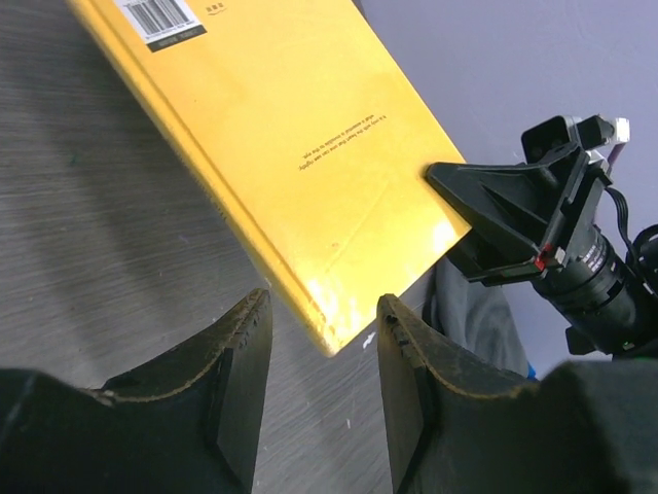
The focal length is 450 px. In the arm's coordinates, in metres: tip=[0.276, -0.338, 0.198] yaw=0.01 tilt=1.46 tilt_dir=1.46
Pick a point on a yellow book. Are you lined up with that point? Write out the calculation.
Yellow book: pixel (270, 86)
Spot straight below the gripper: (94, 388)
Error right in the image ≈ -0.006 m (as if seen from straight overhead; perspective puts the point's pixel right of the landing spot)
Error up in the image ≈ 0.131 m
Image right, in the arm's axes = (cos(yaw), sin(yaw)) = (cos(0.01), sin(0.01)) = (1.000, 0.010)
Image up, in the arm's axes = (-sin(yaw), cos(yaw)) = (-0.010, 1.000)
Move = error right · image right + error up · image up = -0.006 · (1.000, 0.010) + 0.131 · (-0.010, 1.000) = (-0.007, 0.131) m
Target = tip + move = (0.276, -0.338) + (-0.007, 0.131) = (0.269, -0.207) m
Distance to move = √((-0.007)² + 0.131²) = 0.131 m
Lined up (within 0.02 m)? 0.131 ≥ 0.02, so no
